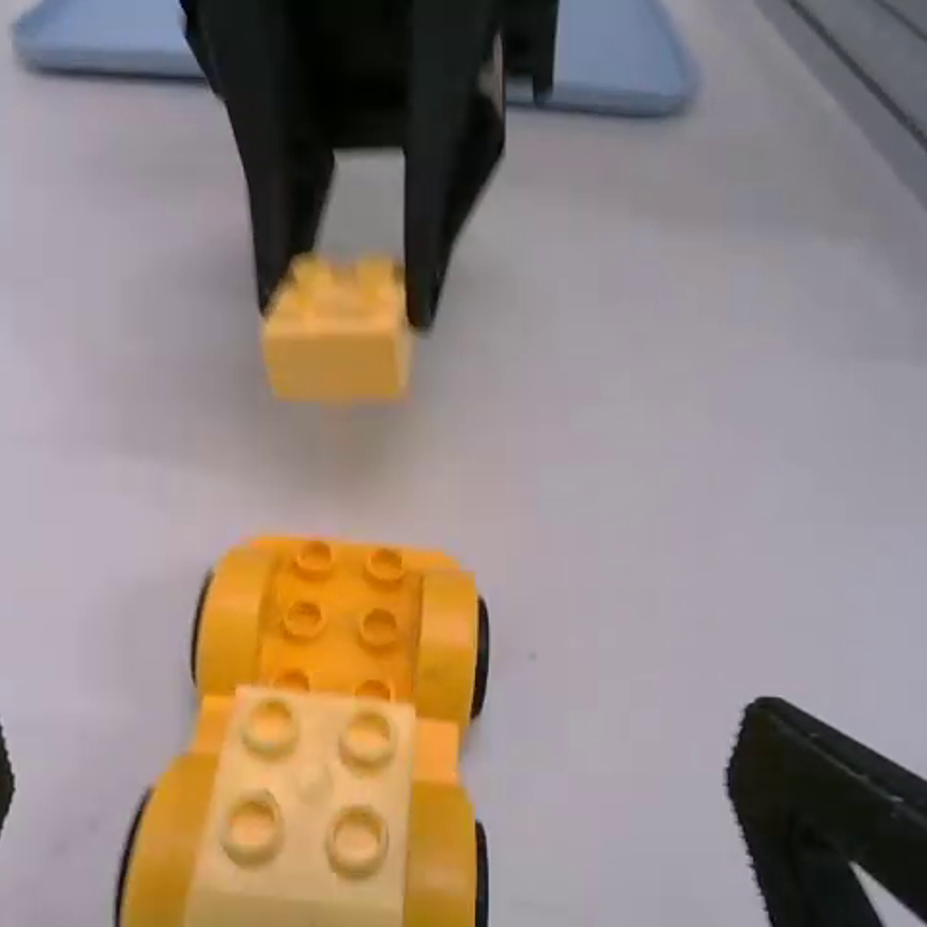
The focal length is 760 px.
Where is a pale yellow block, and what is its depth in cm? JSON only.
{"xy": [309, 802], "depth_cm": 12.0}
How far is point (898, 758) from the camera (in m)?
0.170
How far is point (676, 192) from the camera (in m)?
0.348
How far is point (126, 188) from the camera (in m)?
0.333
